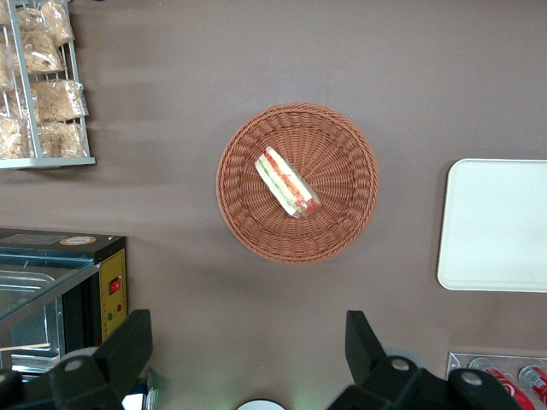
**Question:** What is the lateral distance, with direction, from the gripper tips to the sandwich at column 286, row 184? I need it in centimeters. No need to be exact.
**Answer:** 3 cm right

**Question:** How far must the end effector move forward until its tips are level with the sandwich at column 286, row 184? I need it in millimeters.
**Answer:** 397 mm

